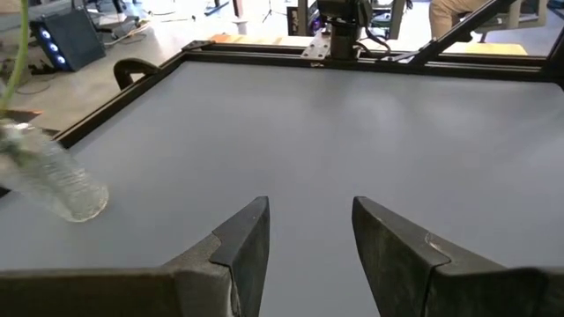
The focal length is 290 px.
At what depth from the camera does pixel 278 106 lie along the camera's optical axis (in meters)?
0.496

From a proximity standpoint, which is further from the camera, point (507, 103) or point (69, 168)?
point (507, 103)

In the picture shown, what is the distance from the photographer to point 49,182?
0.280m

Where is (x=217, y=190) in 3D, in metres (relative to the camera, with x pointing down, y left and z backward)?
(0.036, 0.084, -0.354)

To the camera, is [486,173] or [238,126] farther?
[238,126]

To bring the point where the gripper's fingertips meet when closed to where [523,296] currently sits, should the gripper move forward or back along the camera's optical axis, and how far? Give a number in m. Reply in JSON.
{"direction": "back", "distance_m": 0.072}

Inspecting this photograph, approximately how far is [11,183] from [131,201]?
0.366 feet

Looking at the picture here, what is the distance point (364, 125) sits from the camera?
0.436 m

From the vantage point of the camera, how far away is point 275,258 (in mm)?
280

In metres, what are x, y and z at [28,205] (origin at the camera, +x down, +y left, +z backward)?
(0.056, 0.324, -0.356)

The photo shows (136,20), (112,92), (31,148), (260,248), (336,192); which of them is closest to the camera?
(260,248)

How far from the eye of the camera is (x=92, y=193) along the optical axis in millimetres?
308

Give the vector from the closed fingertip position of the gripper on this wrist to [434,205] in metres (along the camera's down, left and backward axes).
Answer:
(0.030, -0.154, -0.203)

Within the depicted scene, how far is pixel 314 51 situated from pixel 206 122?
0.293 meters

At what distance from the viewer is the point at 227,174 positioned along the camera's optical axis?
1.227 feet

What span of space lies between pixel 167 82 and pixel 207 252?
61.4cm

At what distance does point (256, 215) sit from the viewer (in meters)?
0.087

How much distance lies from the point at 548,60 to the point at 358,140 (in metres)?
0.384

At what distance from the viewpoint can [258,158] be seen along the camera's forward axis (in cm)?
39.4

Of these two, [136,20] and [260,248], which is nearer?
[260,248]

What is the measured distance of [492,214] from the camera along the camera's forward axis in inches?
11.72

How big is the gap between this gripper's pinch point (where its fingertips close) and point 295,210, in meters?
0.216

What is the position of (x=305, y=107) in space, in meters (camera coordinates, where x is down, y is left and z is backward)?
(-0.091, -0.035, -0.487)

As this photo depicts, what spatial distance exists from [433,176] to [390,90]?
221mm

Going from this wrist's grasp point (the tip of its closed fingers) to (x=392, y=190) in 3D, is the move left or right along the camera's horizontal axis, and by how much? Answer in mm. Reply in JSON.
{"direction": "right", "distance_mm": 116}

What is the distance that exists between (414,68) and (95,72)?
319.5cm

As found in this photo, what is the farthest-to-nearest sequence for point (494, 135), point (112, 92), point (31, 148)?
point (112, 92), point (494, 135), point (31, 148)
